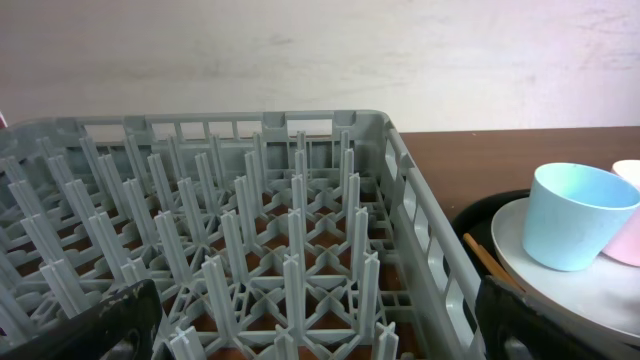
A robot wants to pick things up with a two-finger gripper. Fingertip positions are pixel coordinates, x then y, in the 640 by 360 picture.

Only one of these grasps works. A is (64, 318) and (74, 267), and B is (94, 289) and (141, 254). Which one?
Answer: A

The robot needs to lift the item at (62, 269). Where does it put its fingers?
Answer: [[46, 294], [90, 293]]

